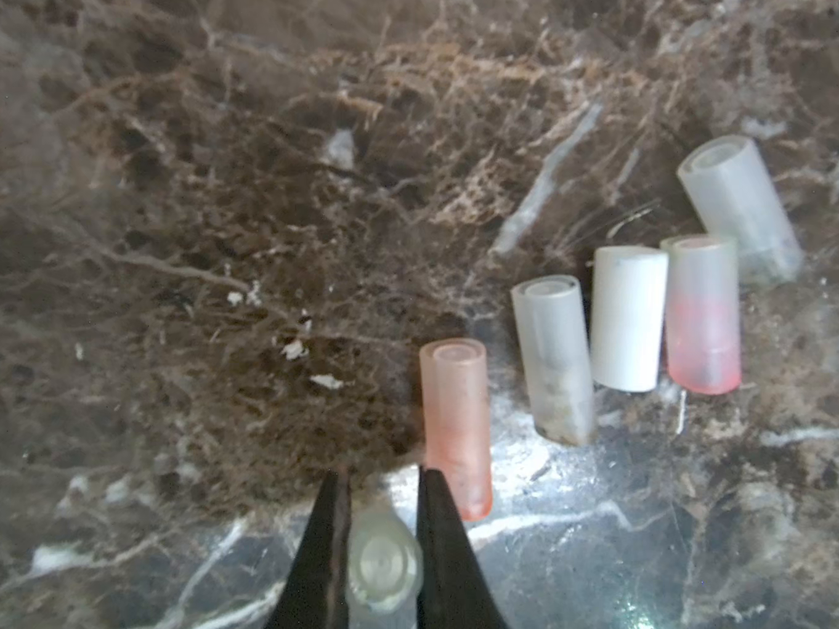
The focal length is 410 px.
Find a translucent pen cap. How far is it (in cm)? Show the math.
Pixel: (725, 178)
Endpoints: (708, 141), (773, 284)
Size in pixels = √((773 - 708)² + (284 - 141)²) = 157 px
Actual size ≈ 3.8 cm
Depth = focal length × actual size / size in pixels = 410 × 3.8 / 157 = 9.9 cm
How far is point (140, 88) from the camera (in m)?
0.082
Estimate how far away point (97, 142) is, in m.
0.082
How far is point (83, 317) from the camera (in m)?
0.086
